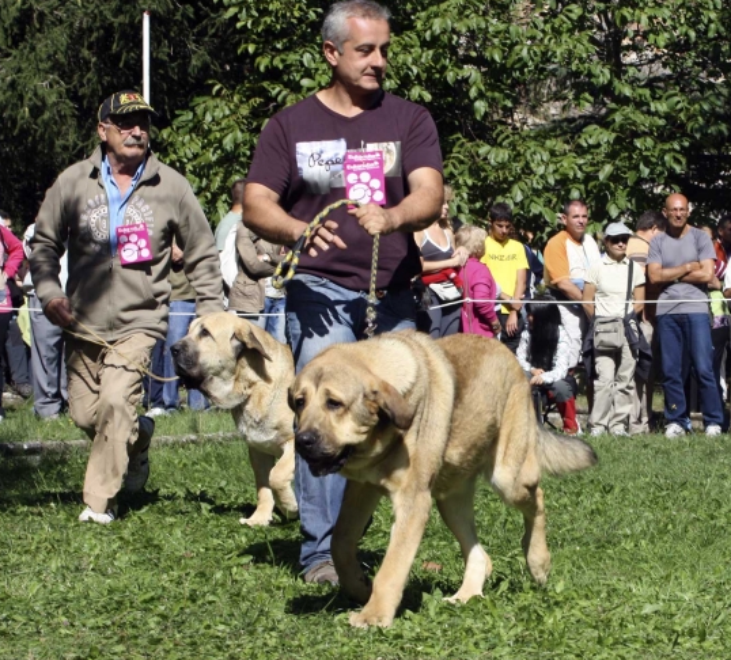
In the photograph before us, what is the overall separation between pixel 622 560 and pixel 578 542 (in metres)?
0.53

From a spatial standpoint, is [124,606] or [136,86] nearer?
[124,606]

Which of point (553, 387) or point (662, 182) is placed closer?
point (553, 387)

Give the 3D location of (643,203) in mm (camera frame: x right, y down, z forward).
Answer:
(3467, -1586, 16921)

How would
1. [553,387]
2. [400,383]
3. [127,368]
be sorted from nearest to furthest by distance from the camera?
[400,383], [127,368], [553,387]

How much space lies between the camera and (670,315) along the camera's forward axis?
13271mm

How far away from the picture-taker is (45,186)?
20.0 meters

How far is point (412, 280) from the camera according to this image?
6.60 m

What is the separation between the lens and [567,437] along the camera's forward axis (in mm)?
6701

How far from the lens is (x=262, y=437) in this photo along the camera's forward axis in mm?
7944

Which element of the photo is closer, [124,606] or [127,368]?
[124,606]

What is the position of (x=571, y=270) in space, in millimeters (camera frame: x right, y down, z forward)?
(2084, -599, 13725)

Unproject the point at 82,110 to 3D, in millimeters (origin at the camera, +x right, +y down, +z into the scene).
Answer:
(-4048, -3136, 19272)

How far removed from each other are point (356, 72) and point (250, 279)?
663 centimetres

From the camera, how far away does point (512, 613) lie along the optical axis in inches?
220

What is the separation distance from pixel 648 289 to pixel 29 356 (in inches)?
297

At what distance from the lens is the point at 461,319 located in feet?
41.3

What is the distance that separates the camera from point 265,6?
677 inches

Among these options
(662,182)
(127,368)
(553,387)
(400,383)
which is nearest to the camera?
(400,383)

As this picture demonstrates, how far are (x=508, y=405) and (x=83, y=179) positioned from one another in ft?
10.6

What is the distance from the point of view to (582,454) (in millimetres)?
6671

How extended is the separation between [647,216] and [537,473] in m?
8.70

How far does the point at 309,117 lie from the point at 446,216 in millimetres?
5875
